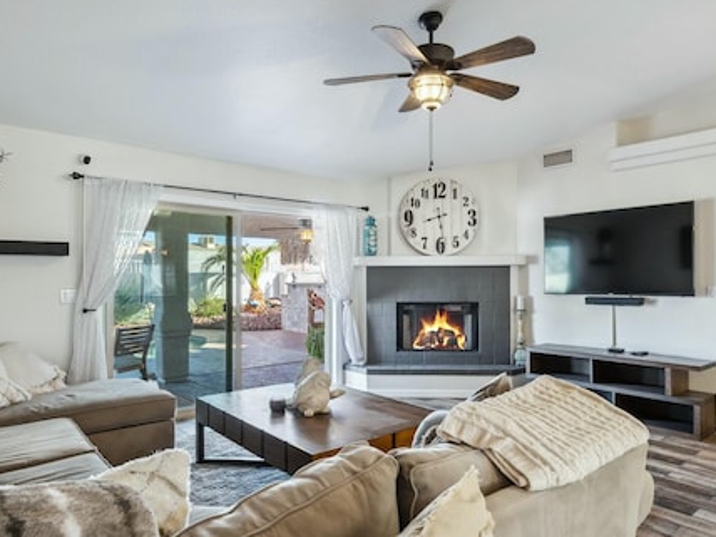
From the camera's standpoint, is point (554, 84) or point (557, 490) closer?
point (557, 490)

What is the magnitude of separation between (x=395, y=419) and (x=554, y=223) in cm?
297

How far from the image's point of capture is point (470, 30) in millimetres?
2976

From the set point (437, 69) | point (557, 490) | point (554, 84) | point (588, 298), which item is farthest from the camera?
point (588, 298)

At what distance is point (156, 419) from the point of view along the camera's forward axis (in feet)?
10.8

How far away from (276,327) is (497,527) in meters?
6.60

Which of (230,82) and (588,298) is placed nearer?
(230,82)

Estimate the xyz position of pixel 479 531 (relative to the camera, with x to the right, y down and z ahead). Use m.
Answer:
(0.23, 0.49, 0.92)

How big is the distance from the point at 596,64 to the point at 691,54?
2.28 ft

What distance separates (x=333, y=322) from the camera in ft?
19.0

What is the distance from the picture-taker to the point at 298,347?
7.05 meters

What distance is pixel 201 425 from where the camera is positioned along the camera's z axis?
3.43m

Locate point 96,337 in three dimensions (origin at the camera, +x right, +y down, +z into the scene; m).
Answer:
(-2.07, 0.55, 4.07)

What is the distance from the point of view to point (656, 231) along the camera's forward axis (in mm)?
4166

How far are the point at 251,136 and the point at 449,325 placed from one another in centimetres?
291

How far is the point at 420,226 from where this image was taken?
574cm

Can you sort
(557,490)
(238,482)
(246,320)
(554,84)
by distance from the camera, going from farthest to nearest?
(246,320) > (554,84) > (238,482) > (557,490)

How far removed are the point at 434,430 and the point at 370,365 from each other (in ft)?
13.2

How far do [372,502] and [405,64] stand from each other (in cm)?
289

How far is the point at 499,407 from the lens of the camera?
1.43 metres

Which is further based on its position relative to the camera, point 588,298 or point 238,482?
point 588,298

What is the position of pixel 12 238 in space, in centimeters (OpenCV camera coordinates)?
(-255, -22, 385)

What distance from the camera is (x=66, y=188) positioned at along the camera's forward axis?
13.4 ft
